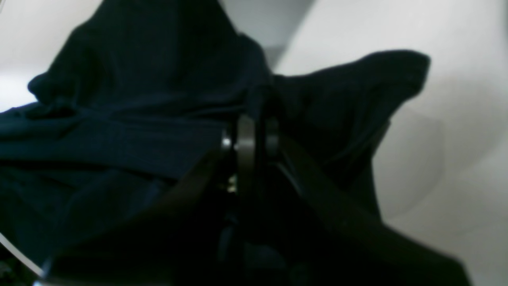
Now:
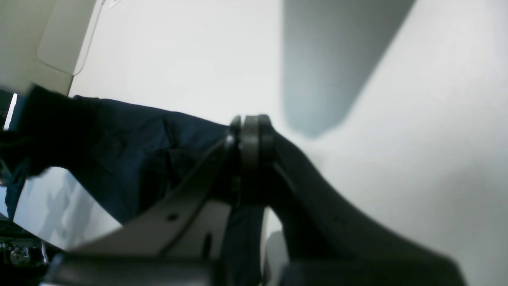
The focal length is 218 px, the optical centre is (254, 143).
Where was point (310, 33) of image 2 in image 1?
out of view
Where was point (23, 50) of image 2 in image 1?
out of view
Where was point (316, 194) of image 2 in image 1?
on the gripper
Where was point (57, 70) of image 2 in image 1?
out of view
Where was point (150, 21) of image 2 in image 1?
out of view
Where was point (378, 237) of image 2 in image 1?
on the gripper
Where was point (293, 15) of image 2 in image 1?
out of view
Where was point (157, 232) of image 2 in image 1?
on the gripper
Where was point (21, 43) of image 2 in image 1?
out of view
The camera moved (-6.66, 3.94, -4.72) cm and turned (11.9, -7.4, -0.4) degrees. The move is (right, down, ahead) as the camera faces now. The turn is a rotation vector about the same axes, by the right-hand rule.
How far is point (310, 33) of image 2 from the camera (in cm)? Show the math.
Same point in image 1: out of view, so can't triangulate
Depth by eye ≈ 24.1 cm
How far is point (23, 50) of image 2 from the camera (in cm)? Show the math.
Same point in image 1: out of view, so can't triangulate
Depth by eye ≈ 57.6 cm
